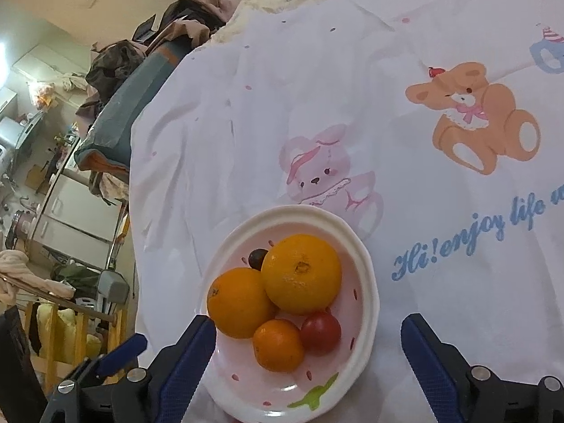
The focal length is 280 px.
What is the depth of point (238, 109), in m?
0.346
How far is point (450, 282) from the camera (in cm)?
16.6
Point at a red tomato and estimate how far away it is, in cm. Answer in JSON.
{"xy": [320, 333], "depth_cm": 19.2}
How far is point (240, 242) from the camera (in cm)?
28.3
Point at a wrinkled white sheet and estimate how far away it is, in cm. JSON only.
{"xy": [320, 66], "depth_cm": 33.2}
